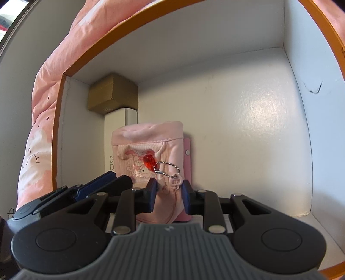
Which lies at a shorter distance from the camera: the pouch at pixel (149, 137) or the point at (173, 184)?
the point at (173, 184)
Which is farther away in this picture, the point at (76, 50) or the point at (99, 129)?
the point at (76, 50)
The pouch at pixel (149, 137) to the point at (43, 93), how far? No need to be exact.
45 centimetres
